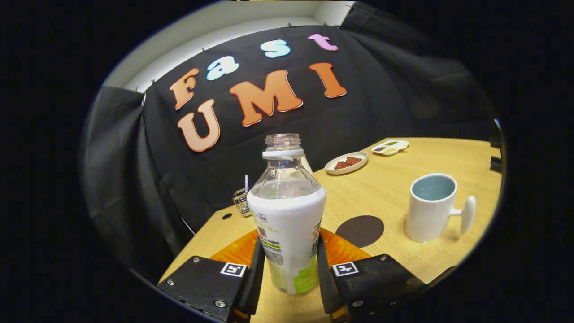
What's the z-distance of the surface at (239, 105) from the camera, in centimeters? 64
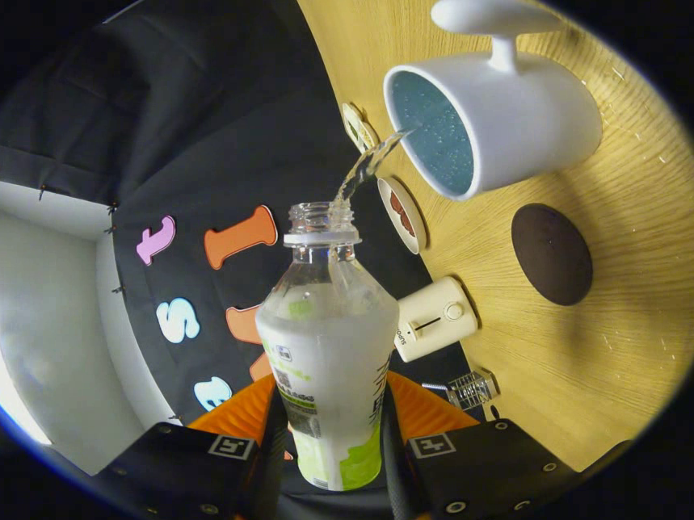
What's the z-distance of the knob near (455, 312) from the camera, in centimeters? 38
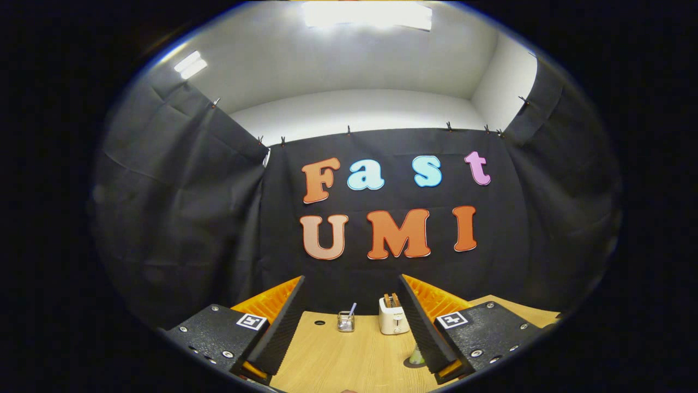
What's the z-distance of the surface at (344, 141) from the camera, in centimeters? 114
